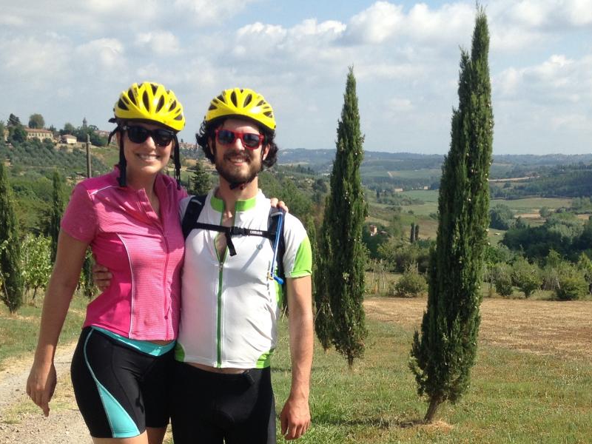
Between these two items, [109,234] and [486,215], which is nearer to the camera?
[109,234]

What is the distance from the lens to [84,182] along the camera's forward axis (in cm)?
269

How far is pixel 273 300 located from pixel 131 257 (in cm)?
61

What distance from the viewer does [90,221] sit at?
2649mm

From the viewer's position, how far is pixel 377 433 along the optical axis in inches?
282

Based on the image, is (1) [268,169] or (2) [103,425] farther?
(1) [268,169]

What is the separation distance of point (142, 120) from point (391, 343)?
18.8 metres

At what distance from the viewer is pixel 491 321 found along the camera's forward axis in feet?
99.9

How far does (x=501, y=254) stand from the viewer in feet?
209

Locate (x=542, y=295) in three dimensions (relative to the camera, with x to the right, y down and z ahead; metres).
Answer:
(16.93, 5.07, 45.71)

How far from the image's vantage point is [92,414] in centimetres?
263

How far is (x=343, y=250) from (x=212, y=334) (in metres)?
11.4

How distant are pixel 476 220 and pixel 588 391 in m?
4.92

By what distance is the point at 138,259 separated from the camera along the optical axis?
8.73ft

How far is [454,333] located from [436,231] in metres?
1.26

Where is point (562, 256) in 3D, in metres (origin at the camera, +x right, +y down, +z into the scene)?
(27.25, 3.52, 67.91)

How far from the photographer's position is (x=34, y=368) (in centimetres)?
278

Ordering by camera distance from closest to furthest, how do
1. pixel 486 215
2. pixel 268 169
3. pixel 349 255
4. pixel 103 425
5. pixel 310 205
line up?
pixel 103 425 → pixel 268 169 → pixel 486 215 → pixel 349 255 → pixel 310 205

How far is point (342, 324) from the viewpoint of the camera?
1418 centimetres

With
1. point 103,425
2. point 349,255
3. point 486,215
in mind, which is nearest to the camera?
point 103,425

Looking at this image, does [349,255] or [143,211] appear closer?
[143,211]

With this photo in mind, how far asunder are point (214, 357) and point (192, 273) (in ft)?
1.17

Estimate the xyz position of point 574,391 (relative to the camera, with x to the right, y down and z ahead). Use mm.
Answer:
(4557, 2779, 10878)
